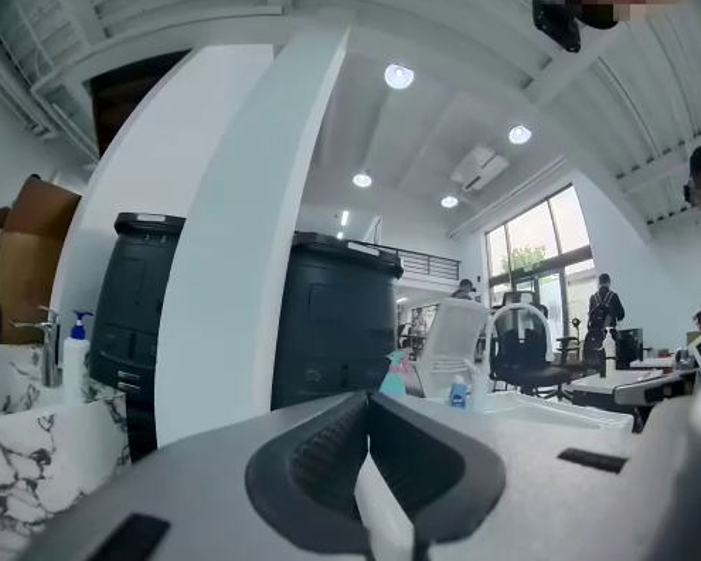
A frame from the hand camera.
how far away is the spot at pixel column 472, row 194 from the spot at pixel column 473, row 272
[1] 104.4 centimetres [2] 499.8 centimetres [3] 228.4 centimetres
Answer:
3
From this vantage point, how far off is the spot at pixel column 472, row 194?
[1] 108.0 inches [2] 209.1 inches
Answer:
2
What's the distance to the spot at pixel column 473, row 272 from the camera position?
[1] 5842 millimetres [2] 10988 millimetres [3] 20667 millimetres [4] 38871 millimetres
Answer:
1
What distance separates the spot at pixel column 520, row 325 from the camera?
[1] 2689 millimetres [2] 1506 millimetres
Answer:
2
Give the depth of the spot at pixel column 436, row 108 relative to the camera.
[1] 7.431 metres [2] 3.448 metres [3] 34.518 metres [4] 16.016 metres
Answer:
2
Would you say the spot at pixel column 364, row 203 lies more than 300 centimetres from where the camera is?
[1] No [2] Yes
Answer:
2
